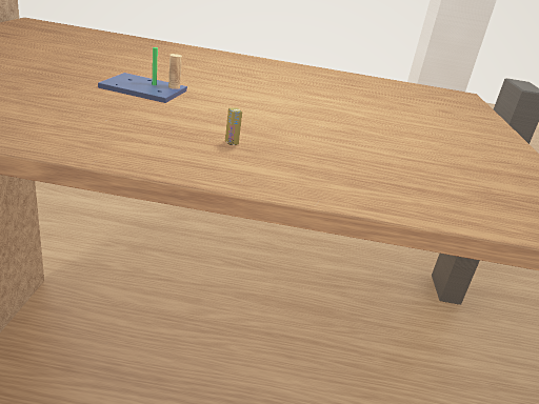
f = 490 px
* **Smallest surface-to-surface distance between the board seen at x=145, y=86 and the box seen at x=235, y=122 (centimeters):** 18.3
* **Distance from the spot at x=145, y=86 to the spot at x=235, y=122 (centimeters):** 27.1
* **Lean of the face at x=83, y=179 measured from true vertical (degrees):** 0
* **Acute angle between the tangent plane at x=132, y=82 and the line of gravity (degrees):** 90
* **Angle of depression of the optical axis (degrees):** 28
